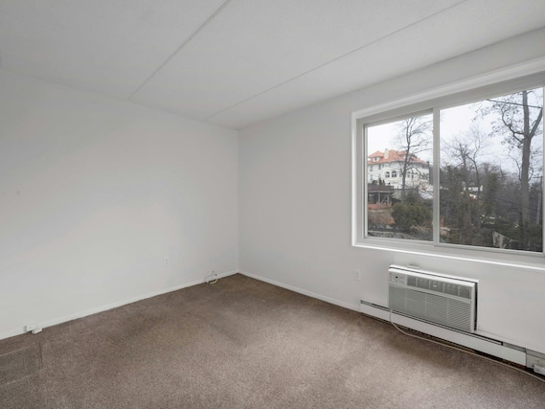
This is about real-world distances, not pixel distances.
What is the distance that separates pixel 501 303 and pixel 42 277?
13.6ft

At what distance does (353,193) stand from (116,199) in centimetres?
281

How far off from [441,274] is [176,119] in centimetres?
363

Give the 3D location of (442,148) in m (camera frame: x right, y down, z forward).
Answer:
(1.65, -0.54, 2.45)

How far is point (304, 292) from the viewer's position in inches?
132

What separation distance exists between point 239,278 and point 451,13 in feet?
12.5

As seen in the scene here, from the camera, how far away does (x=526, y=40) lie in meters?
1.91

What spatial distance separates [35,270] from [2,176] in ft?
3.07

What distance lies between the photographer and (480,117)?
2.27m

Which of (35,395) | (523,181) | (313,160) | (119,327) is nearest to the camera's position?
(35,395)

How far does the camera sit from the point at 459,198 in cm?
236

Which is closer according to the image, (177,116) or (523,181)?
(523,181)

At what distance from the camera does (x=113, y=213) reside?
9.58 ft

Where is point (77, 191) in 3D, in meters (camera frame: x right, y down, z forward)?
(-2.12, -0.15, 2.66)

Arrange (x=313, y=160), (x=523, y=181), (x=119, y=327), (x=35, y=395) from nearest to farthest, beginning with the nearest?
1. (x=35, y=395)
2. (x=523, y=181)
3. (x=119, y=327)
4. (x=313, y=160)

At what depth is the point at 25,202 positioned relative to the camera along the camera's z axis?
7.73ft

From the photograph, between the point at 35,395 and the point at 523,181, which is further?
the point at 523,181

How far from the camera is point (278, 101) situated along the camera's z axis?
3.10 meters

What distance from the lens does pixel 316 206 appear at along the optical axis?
10.5 ft

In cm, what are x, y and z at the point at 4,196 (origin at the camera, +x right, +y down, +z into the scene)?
(-248, -7, 225)

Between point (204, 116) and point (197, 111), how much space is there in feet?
0.64

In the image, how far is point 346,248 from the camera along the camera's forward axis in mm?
2928

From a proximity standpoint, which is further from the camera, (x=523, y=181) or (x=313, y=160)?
(x=313, y=160)
